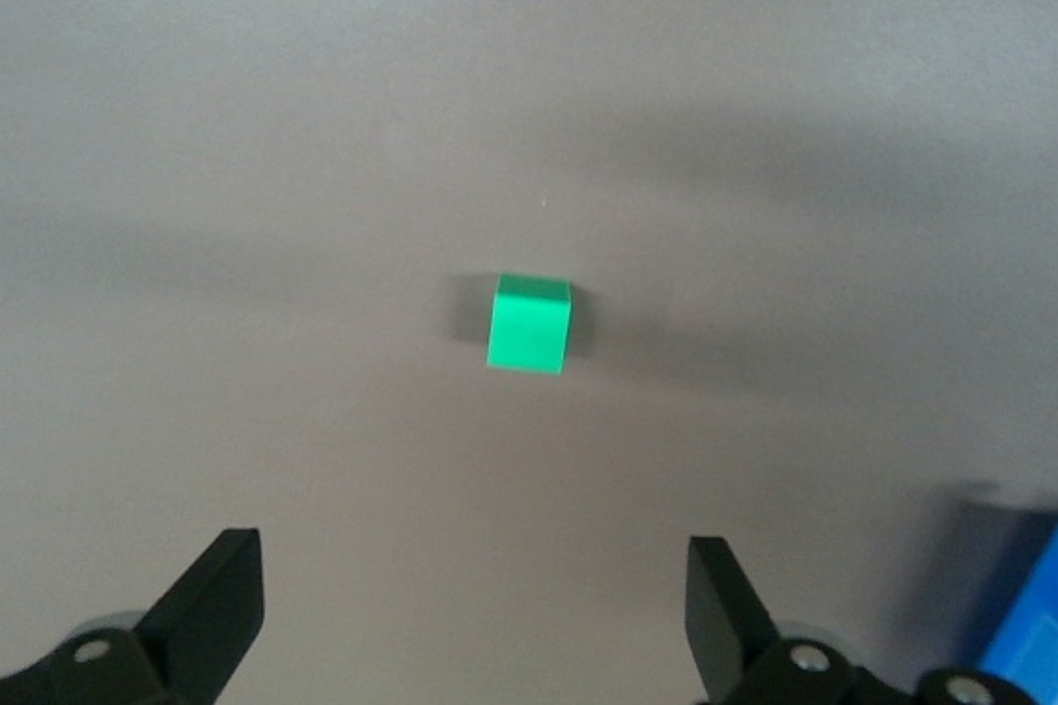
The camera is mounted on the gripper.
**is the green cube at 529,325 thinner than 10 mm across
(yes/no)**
No

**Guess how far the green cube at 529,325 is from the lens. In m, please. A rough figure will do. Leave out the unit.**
0.32

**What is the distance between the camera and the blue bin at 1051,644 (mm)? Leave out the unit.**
347

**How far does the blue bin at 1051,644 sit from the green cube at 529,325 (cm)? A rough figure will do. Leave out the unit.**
30

